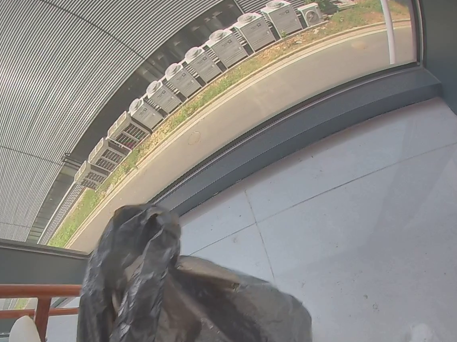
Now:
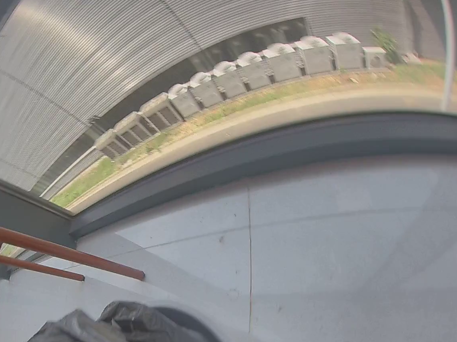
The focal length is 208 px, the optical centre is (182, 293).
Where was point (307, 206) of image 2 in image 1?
[300, 190]
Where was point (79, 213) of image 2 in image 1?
[92, 250]
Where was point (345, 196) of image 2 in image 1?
[328, 172]
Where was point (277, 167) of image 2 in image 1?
[263, 163]
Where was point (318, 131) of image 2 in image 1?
[289, 121]
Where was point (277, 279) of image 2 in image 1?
[293, 259]
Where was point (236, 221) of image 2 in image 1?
[243, 220]
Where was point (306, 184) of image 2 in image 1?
[293, 171]
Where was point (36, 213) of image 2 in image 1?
[55, 262]
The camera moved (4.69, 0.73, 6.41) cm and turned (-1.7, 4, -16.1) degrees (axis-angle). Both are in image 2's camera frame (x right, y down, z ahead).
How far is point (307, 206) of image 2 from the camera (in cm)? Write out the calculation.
Same point in image 1: (300, 190)
Lens distortion: too large to triangulate
Depth by eye ≈ 37.8 cm
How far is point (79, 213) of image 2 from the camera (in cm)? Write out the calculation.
Same point in image 1: (92, 250)
Lens distortion: too large to triangulate
Depth by eye ≈ 82.8 cm
